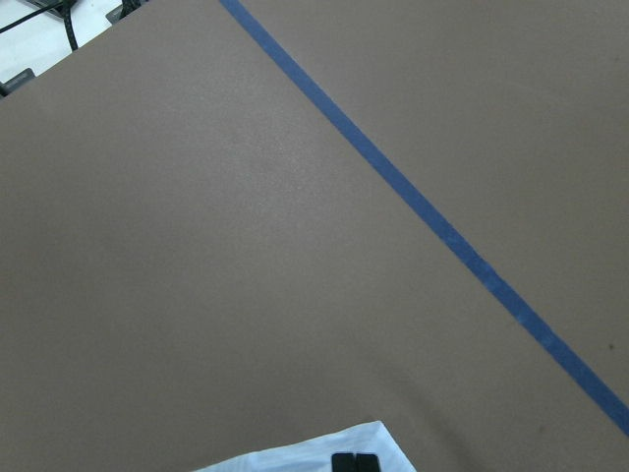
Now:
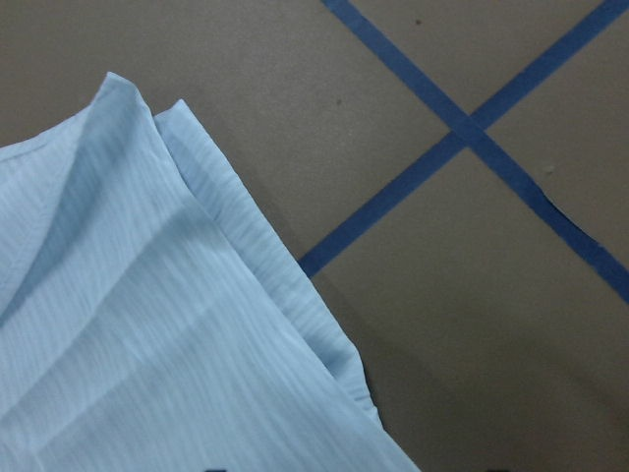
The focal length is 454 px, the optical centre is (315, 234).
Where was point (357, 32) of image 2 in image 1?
[549, 350]
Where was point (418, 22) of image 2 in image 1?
[609, 345]
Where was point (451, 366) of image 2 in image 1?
out of view
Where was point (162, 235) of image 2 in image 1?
out of view
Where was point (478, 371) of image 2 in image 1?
out of view
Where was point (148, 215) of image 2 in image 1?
out of view
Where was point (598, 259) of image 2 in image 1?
out of view
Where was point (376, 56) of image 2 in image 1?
[572, 379]
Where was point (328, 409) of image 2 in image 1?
out of view
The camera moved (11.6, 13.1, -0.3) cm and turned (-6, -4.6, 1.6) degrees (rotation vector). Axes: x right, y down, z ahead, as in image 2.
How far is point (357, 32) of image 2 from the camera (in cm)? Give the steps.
Match in image 1: (549, 350)
Lens distortion: small
Corrected for the turn = (549, 350) rotated by (6, 4.6, -1.6) degrees = (594, 297)
Parallax in y = 297 - 32 = 265 px
Pixels from centre = 297 - 234 = 63 px
Depth = (focal length · move down - pixels from centre · move ahead) / parallax = (454 · 13.1 - 63 · (-0.3)) / 265 = (5947.4 - (-18.9)) / 265 = 5966.3 / 265 = 22.5 cm
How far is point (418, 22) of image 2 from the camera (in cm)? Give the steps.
Match in image 1: (609, 345)
Lens distortion: small
Corrected for the turn = (609, 345) rotated by (6, 4.6, -1.6) degrees = (660, 292)
Parallax in y = 292 - 22 = 270 px
Pixels from centre = 292 - 234 = 58 px
Depth = (focal length · move down - pixels from centre · move ahead) / parallax = (454 · 13.1 - 58 · (-0.3)) / 270 = (5947.4 - (-17.4)) / 270 = 5964.8 / 270 = 22.1 cm
